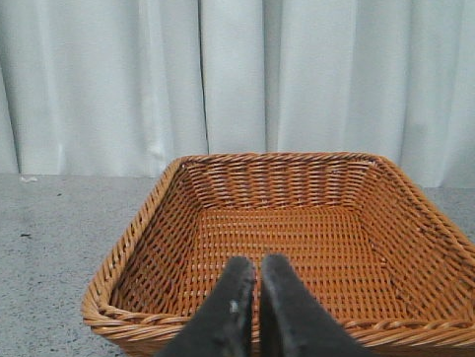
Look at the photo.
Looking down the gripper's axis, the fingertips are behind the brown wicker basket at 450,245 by 0.203 m.
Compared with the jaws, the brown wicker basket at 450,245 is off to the right.
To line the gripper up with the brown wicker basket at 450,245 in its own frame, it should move 0.140 m right and 0.093 m down.
